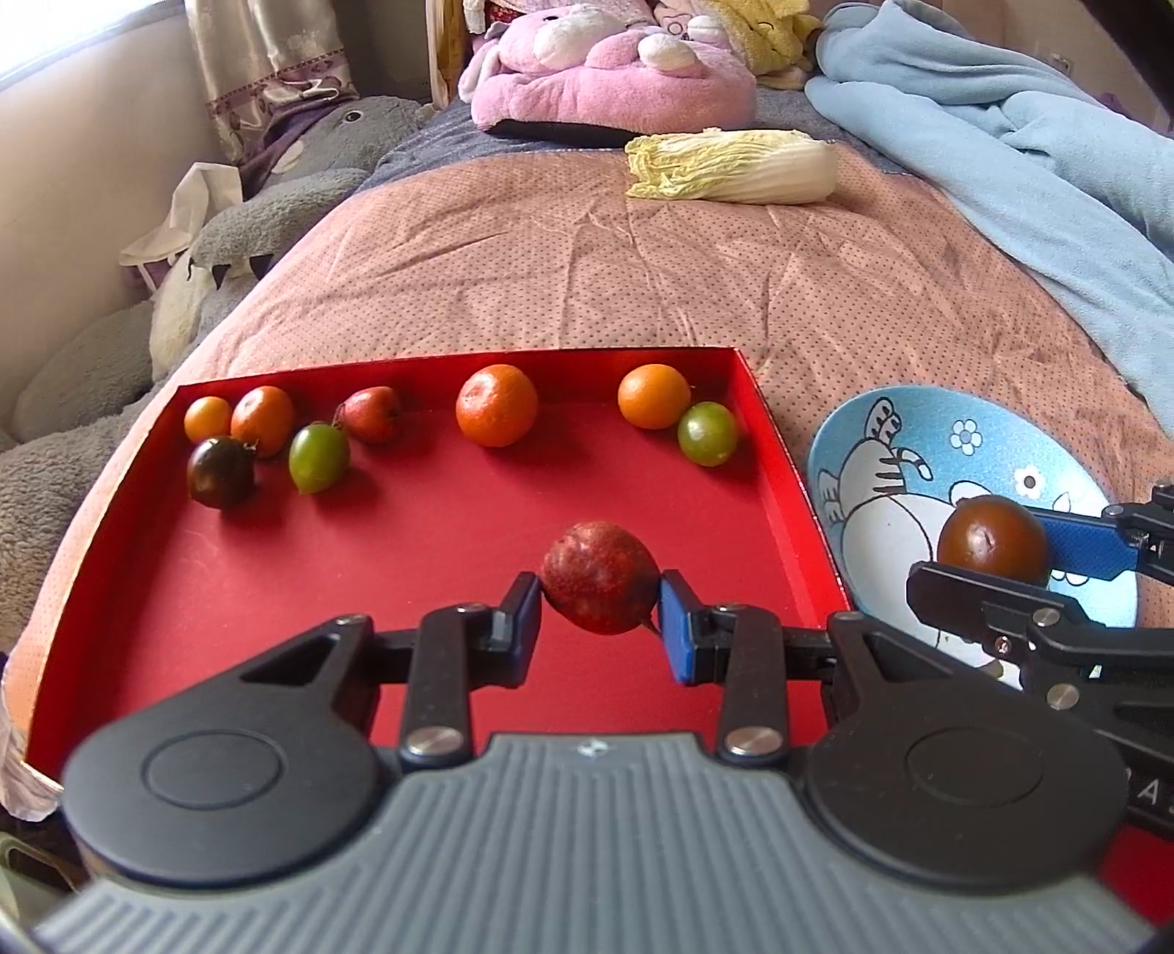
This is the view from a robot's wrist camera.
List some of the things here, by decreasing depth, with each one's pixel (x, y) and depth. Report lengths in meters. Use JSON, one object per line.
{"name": "yellow plush toy", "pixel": [772, 37], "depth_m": 0.922}
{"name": "pink plush toy", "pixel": [576, 64], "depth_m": 0.558}
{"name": "blue cartoon plate", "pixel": [886, 470], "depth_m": 0.273}
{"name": "orange tangerine", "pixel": [654, 396], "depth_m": 0.267}
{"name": "red fruit", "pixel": [371, 415], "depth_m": 0.256}
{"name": "green tomato", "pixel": [708, 435], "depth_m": 0.253}
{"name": "orange tangerine", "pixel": [497, 406], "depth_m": 0.250}
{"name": "green tomato", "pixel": [319, 455], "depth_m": 0.237}
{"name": "red tray", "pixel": [169, 593], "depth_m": 0.201}
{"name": "red fruit", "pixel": [598, 575], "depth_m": 0.145}

